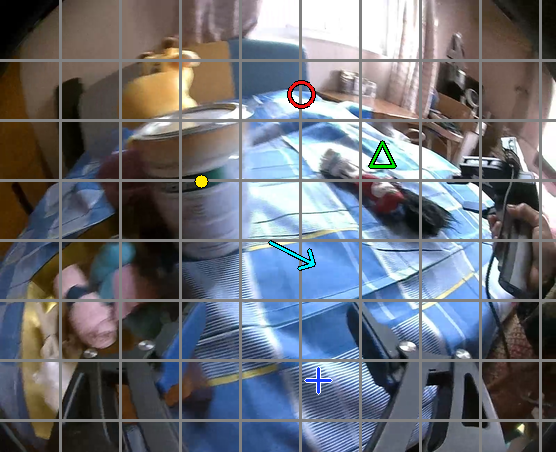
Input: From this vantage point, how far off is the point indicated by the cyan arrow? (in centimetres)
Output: 26.1 cm.
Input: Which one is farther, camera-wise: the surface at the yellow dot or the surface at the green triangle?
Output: The surface at the green triangle is the more distant one.
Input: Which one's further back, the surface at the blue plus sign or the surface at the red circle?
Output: The surface at the red circle is farther.
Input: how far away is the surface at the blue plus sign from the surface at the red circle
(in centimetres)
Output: ~101.8 cm
